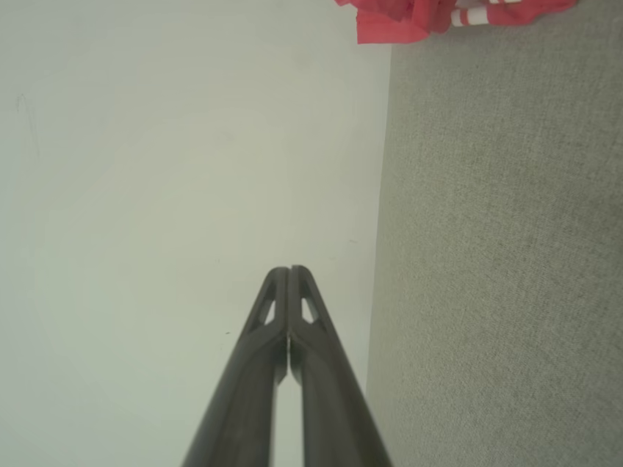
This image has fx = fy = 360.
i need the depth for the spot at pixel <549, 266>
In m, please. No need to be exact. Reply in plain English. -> The estimated depth of the spot at pixel <549, 266> from the camera is 0.17 meters.
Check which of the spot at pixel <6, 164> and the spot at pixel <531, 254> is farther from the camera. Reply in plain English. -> Depth comparison of the spot at pixel <6, 164> and the spot at pixel <531, 254>: the farther is the spot at pixel <6, 164>.
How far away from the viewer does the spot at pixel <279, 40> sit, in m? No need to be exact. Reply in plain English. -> The spot at pixel <279, 40> lies at roughly 0.55 meters from the camera.
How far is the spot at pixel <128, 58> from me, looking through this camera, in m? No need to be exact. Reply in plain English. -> Judging by eye, the spot at pixel <128, 58> is 0.54 meters from the camera.
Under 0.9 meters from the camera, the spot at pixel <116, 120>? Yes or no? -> yes
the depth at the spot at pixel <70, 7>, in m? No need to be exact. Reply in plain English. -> The estimated depth of the spot at pixel <70, 7> from the camera is 0.52 meters.
